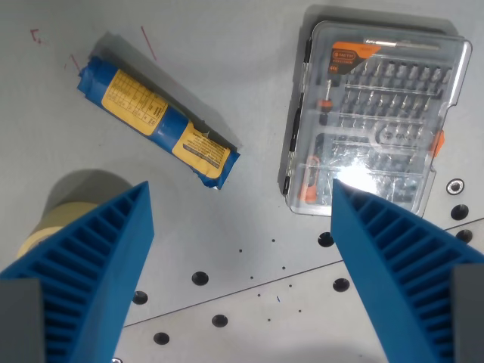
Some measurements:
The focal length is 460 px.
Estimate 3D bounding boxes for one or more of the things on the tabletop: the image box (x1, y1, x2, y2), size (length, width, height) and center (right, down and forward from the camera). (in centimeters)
- clear plastic screwdriver case: [286, 22, 471, 216], [16.9, 13.3, 2.2], [11.4, -4.8, 41.3] cm

